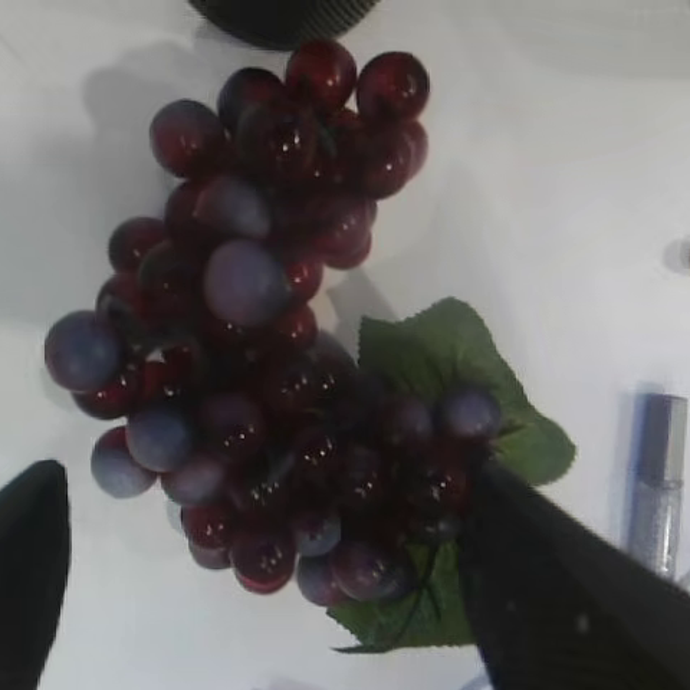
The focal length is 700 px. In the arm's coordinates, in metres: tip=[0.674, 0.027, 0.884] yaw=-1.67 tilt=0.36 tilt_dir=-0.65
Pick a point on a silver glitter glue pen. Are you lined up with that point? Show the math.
Silver glitter glue pen: pixel (651, 531)
Spot straight below the gripper: (220, 434)
Error right in the image ≈ 0.166 m
Error up in the image ≈ -0.053 m
Image right, in the arm's axes = (cos(yaw), sin(yaw)) = (cos(-1.67), sin(-1.67)) = (-0.099, -0.995)
Image up, in the arm's axes = (-sin(yaw), cos(yaw)) = (0.995, -0.099)
Move = error right × image right + error up × image up = 0.166 × (-0.099, -0.995) + (-0.053) × (0.995, -0.099) = (-0.069, -0.160) m
Goal = tip + move = (0.674, 0.027) + (-0.069, -0.160) = (0.605, -0.133) m
Length of the move = √((-0.069)² + (-0.160)²) = 0.174 m
Lined up (within 0.02 m)? 0.174 ≥ 0.02, so no
